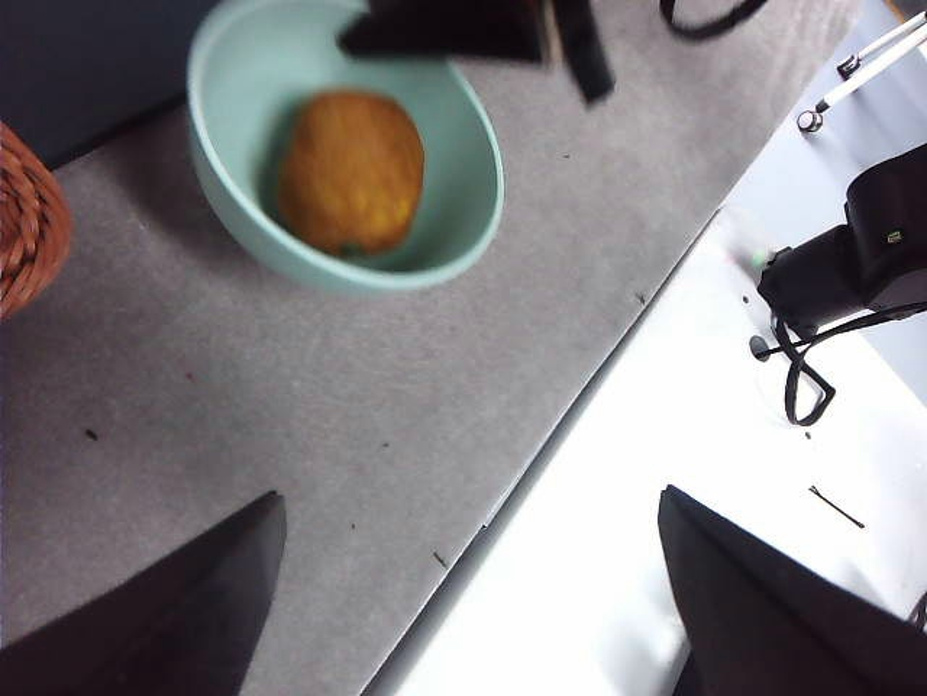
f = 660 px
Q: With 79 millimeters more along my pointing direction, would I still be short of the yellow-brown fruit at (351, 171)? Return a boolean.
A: True
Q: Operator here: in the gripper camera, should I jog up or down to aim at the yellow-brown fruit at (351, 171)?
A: In the camera picture, the jaws need to travel toward the yellow-brown fruit at (351, 171) by going up.
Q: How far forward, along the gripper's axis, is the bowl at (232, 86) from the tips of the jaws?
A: The forward offset of the bowl at (232, 86) from the gripper's fingertips along the approach axis is 184 millimeters.
